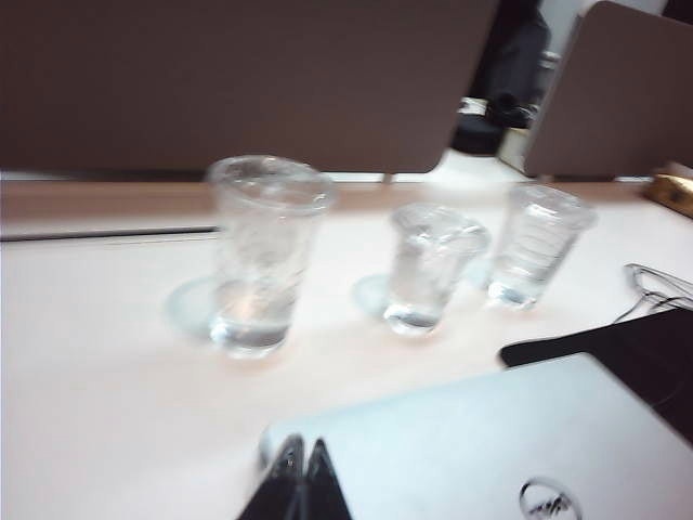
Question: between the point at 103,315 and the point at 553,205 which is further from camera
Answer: point at 553,205

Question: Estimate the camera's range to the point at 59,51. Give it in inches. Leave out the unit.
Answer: 20.3

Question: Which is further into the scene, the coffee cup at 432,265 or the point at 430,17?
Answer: point at 430,17

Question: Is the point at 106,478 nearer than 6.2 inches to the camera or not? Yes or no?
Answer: no

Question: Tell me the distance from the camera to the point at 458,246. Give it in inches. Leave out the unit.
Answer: 17.6

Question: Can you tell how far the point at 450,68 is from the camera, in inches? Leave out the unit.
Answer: 29.4

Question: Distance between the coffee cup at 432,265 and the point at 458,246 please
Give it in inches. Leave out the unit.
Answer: 1.2

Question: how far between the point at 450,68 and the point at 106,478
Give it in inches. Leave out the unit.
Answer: 26.8

